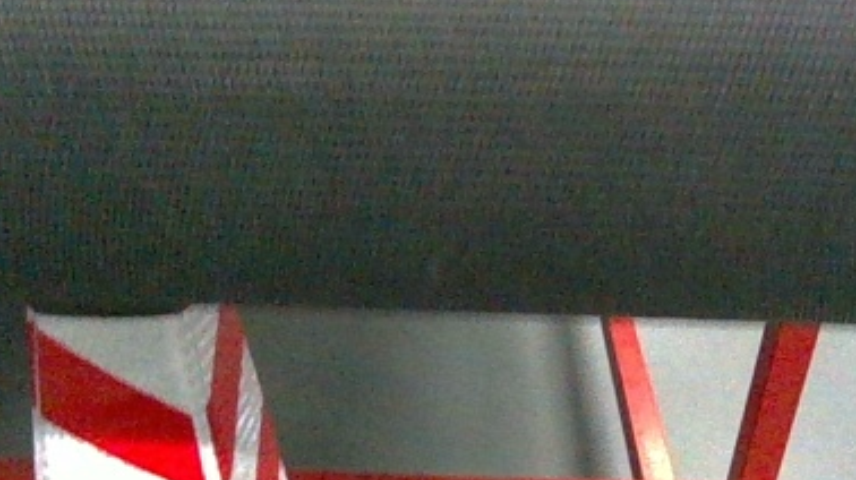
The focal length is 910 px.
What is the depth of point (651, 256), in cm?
15.8
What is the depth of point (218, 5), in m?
0.145
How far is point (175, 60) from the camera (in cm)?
14.5
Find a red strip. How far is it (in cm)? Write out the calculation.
Pixel: (98, 408)
Edge pixels: (36, 372), (200, 464)
Size in the image = √((200 − 36)² + (464 − 372)²) = 188 px
Real size ≈ 11.8 cm
Distance from the camera = focal length × real size ÷ size in the image = 910 × 11.8 ÷ 188 = 57.1 cm
